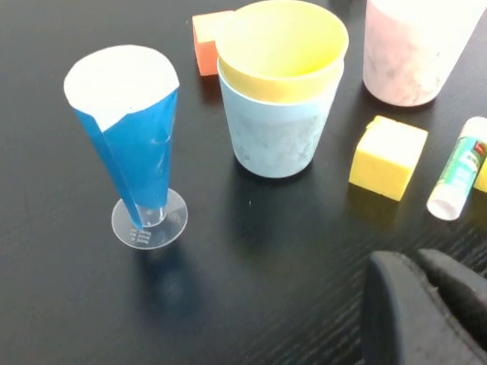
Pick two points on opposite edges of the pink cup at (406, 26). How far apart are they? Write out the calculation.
Physical size ≈ 7.5 cm
Edge pixels: (366, 4), (459, 56)
Size in pixels = √((459 − 366)² + (56 − 4)²) = 107 px
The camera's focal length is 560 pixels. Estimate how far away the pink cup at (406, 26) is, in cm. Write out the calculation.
Distance from the camera = focal length × physical size ÷ size in pixels = 560 × 7.5 ÷ 107 = 39.3 cm
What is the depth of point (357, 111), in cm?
43.8
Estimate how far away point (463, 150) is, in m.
0.380
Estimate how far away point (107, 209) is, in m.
0.389
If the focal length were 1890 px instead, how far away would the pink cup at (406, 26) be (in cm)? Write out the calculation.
Distance from the camera = focal length × physical size ÷ size in pixels = 1890 × 7.5 ÷ 107 = 132.5 cm
